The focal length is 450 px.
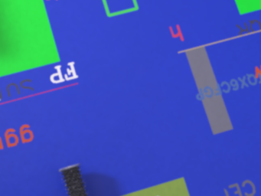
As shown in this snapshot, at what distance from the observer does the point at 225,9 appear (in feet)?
0.873

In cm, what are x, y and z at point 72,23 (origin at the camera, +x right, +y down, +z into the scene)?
(-3.3, -4.2, 25.2)

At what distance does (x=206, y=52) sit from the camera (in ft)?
0.850

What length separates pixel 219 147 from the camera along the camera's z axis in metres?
0.249

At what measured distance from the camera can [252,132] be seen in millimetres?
253

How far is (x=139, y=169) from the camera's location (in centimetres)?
24.1

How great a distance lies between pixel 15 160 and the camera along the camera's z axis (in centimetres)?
23.2

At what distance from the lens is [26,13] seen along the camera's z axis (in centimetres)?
24.9

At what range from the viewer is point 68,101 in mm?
243

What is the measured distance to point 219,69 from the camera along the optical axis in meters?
0.258
